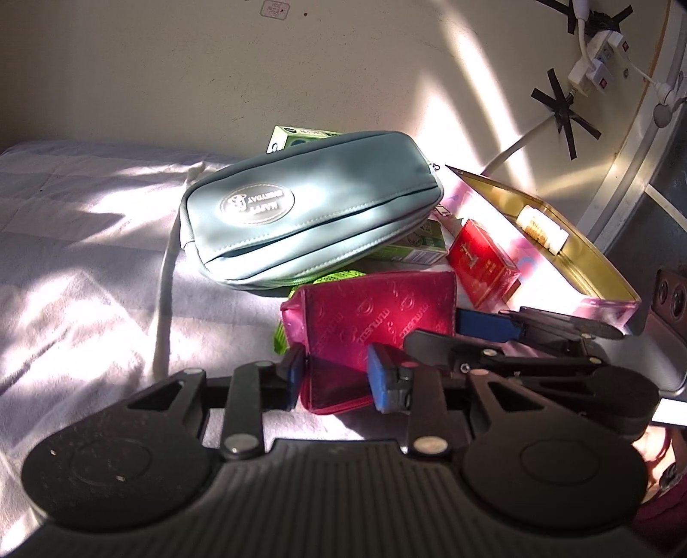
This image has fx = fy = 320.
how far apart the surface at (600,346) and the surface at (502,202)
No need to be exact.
Close to 458mm.

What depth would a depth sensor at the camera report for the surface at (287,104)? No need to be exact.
I'd say 381mm.

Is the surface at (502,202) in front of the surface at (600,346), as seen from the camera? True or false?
false

